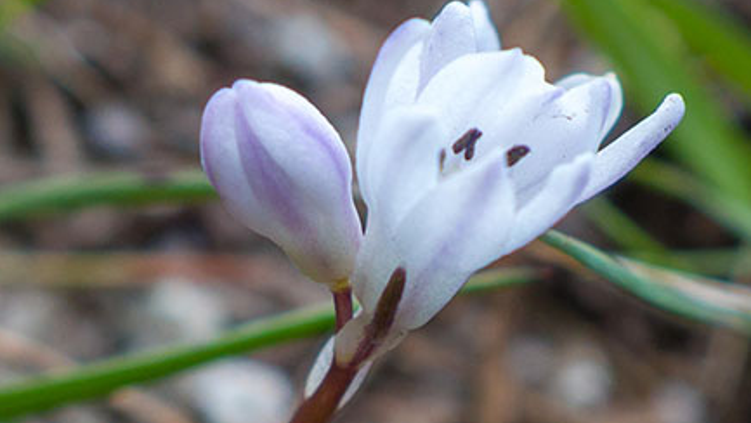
### What's the additional depth of point x=162, y=259 compared with point x=489, y=80 (inches)? A rough figure will do.
4

### What's the additional depth of point x=493, y=325 compared with the flower cluster at pixel x=424, y=160 (inches)? A rough figure will do.
4

### Estimate depth: point x=356, y=214. Give it in inches. A rough figure will do.
4

